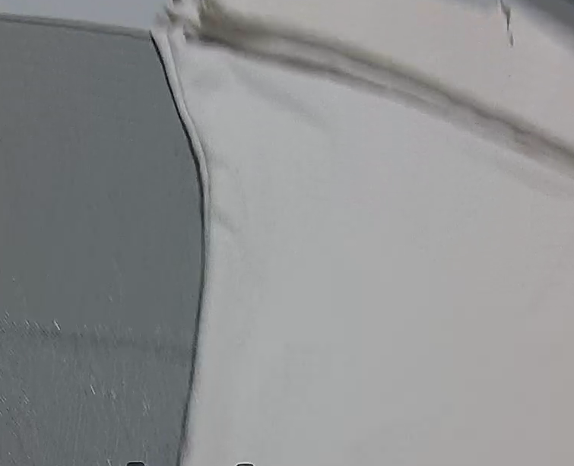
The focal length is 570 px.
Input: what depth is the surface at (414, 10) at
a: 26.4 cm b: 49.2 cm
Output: b: 49.2 cm
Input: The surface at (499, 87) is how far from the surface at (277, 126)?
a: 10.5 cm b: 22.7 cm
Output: b: 22.7 cm
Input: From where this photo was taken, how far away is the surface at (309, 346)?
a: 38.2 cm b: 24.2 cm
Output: b: 24.2 cm
